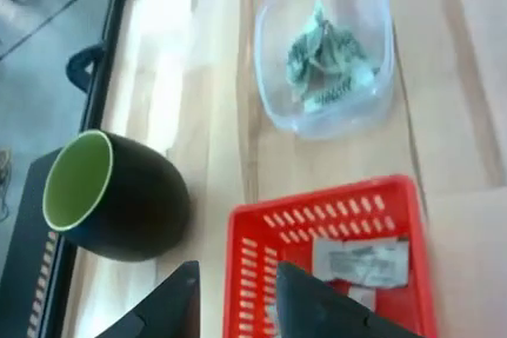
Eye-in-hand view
If the gripper moved left, as seen from its wrist camera, would that carry it toward the cup?
yes
Would a small pan to the right move the cup closer to the edge of the picture?
yes
Which way should I slide the picture under the crop box to centre the red basket seen at [364, 210], left or right?
left
